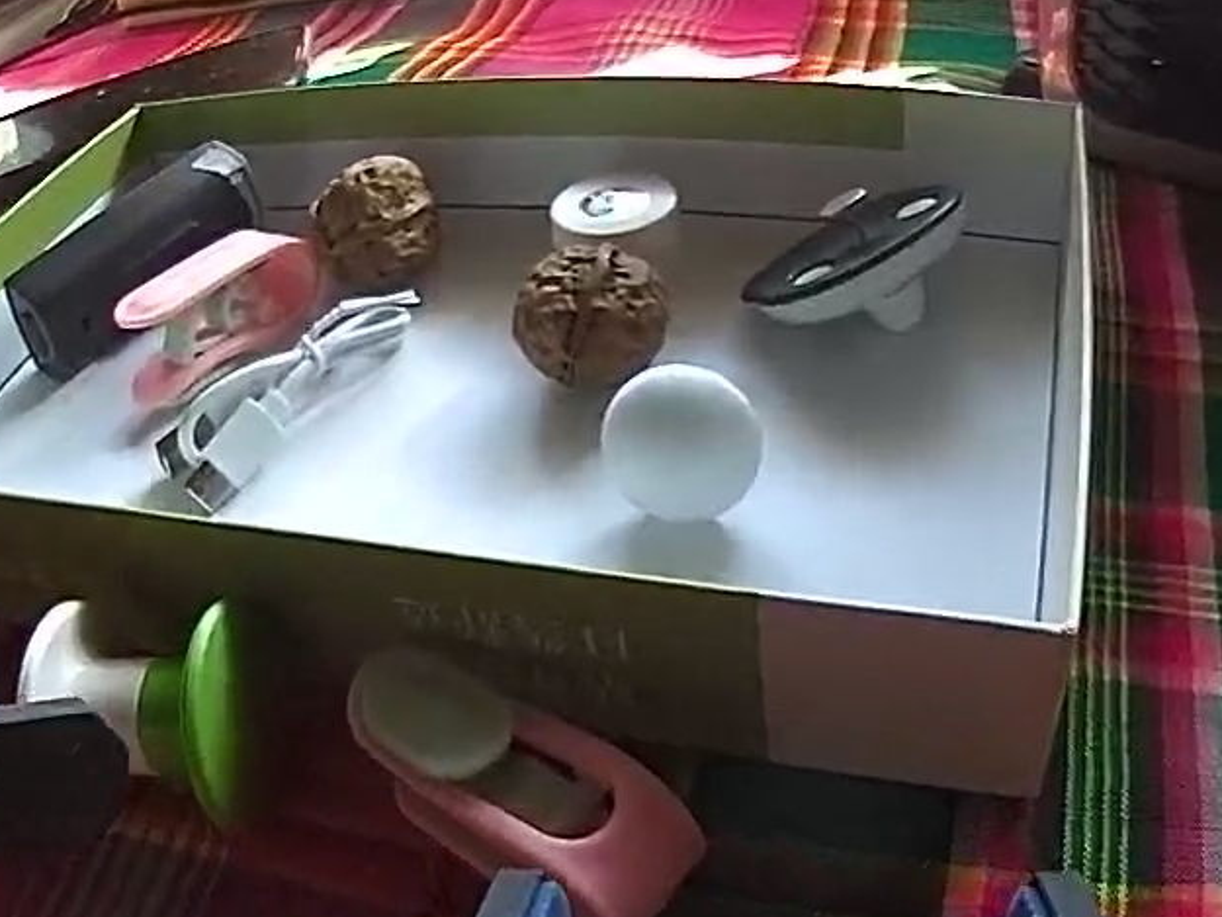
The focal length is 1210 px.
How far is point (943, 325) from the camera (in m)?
0.231
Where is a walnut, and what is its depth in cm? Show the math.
Pixel: (585, 307)
Edges: (513, 315), (667, 315)
Apparent size = 667 − 513 = 154 px
Actual size ≈ 2.8 cm
Distance from the camera = focal length × actual size / apparent size = 1210 × 2.8 / 154 = 22.0 cm
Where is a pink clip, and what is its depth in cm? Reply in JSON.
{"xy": [497, 785], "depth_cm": 14.3}
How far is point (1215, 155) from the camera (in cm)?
25.8
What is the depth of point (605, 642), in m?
0.151
